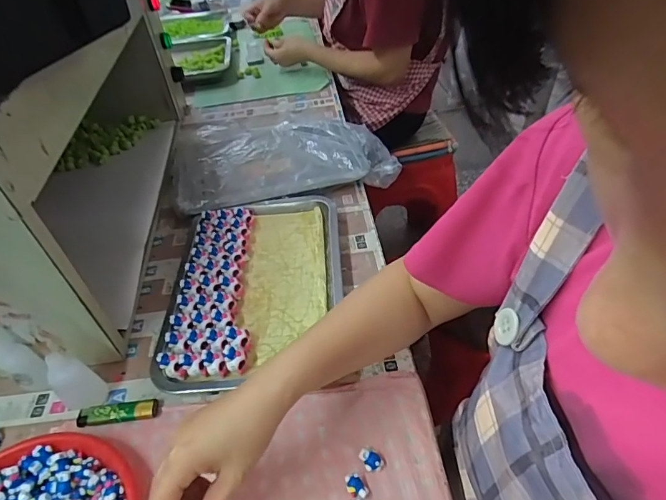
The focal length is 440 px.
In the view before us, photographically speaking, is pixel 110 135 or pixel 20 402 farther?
pixel 110 135

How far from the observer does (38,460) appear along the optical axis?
385mm

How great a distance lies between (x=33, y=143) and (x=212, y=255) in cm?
23.6

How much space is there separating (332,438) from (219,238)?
306mm

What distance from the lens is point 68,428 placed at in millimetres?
429

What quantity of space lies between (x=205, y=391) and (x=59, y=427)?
0.155m

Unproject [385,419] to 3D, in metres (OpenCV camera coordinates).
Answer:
(0.050, 0.164, 0.419)

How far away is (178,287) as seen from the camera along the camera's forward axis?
1.728ft

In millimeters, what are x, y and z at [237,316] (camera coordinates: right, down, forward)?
(-115, 80, 517)

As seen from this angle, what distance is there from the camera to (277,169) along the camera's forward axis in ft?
2.202

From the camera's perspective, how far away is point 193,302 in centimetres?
50.8

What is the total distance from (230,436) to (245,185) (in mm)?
414

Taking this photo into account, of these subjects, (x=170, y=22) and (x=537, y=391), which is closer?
(x=537, y=391)

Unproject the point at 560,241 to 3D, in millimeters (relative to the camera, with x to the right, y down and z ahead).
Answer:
(127, -5, 250)

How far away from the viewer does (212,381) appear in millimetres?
438

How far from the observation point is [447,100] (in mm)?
2024

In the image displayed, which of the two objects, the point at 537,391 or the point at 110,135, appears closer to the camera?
the point at 537,391

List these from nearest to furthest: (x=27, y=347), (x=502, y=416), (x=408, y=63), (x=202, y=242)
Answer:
1. (x=502, y=416)
2. (x=27, y=347)
3. (x=202, y=242)
4. (x=408, y=63)

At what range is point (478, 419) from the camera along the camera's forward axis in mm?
288

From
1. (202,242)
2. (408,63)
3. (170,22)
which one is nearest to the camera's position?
(202,242)

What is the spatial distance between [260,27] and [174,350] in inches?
31.91

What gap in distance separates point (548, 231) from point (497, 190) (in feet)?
0.184

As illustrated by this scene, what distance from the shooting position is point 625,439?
210 mm
